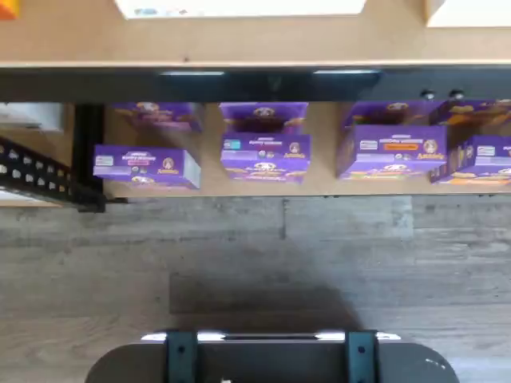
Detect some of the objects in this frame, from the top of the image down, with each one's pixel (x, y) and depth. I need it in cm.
purple snack box: [413, 112], 83.6 cm
purple snack box: [472, 114], 87.3 cm
purple snack box: [177, 116], 88.6 cm
white box: [45, 116], 89.6 cm
purple snack box: [265, 117], 83.6 cm
purple snack box: [368, 152], 76.1 cm
purple snack box: [245, 156], 76.1 cm
purple snack box: [481, 159], 77.3 cm
purple snack box: [152, 167], 76.5 cm

